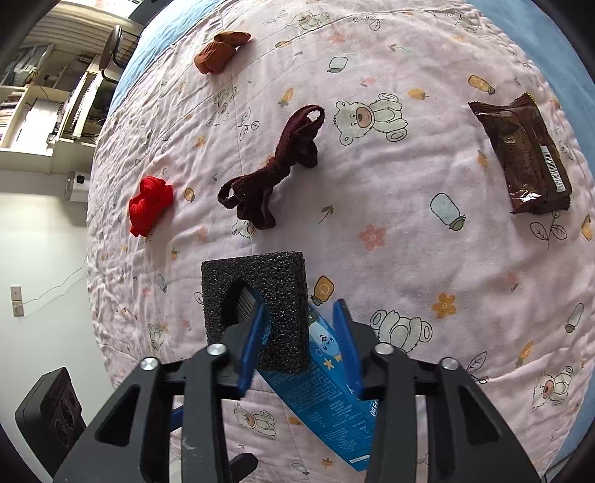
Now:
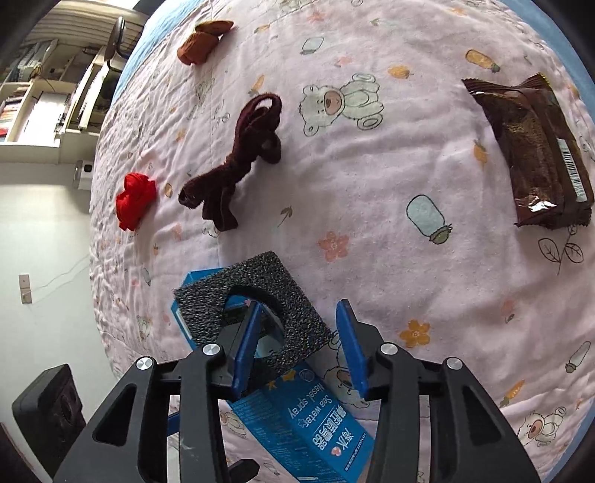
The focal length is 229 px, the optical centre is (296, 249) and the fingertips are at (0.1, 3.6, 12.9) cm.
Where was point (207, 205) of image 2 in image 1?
[246, 206]
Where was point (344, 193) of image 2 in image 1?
[379, 193]
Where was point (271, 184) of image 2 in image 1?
[309, 186]
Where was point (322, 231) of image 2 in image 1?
[362, 225]
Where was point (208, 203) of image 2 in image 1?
[247, 204]
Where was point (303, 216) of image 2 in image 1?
[342, 213]
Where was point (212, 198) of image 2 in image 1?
[250, 199]
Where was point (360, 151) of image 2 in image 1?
[389, 159]
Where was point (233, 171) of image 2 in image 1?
[277, 173]
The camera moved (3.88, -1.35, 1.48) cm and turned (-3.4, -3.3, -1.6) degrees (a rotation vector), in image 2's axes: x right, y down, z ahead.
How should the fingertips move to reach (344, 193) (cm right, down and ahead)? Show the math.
Match in image 1: (379, 193)
Lens distortion: too large to triangulate
Depth by eye ~ 12.4 cm
Right of the camera ~ 2.8 cm
Down from the camera ~ -3.2 cm
Offset = (right, down, depth) - fingertips = (2.8, -3.2, 12.4) - (0.1, 3.6, 12.9) = (2.7, -6.8, -0.5) cm
Between the fingers? no
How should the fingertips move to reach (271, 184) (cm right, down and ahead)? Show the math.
Match in image 1: (309, 186)
Lens distortion: small
Without the rotation = (309, 186) rotated by (3.4, 3.3, 1.6) degrees = (325, 171)
Shift in x = 325 - 271 = 54 px
Pixels from centre = 325 - 296 = 29 px
Depth = (focal length * move right - pixels from centre * move ahead) / shift = (229 * 3.88 - 29 * 1.48) / 54 = (888.52 - 42.92) / 54 = 845.6 / 54 = 15.7 cm
Right of the camera = (x - centre x) * depth / focal length = (271 - 296) * 15.7 / 229 = -1.7 cm
Down from the camera = (y - centre y) * depth / focal length = (184 - 249) * 15.7 / 229 = -4.5 cm
Offset = (right, down, depth) - fingertips = (-1.7, -4.5, 15.7) - (0.1, 3.6, 12.9) = (-1.8, -8.1, 2.8) cm
Between the fingers? no
